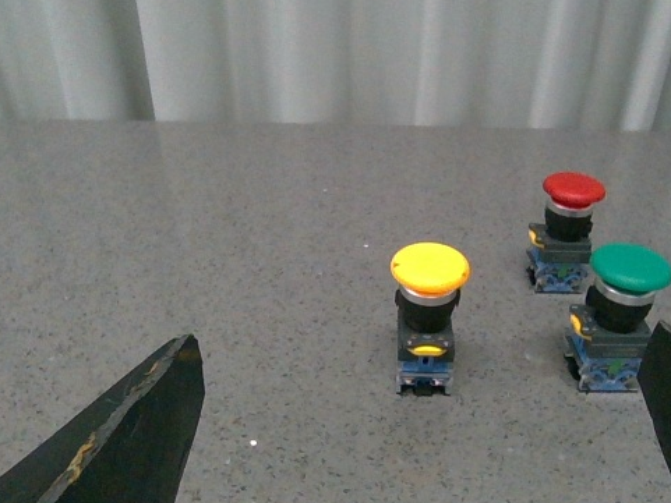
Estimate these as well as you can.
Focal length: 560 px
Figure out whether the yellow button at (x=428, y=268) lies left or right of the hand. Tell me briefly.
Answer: From the hand's current position, the yellow button at (x=428, y=268) is to the right.
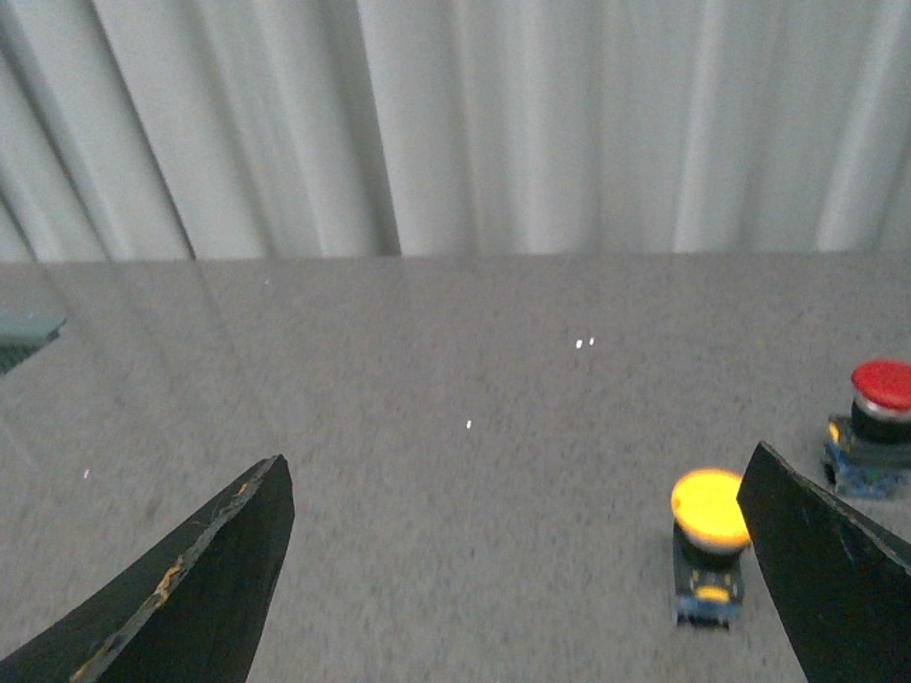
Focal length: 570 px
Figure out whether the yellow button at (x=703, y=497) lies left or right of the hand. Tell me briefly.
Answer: From the hand's current position, the yellow button at (x=703, y=497) is to the right.
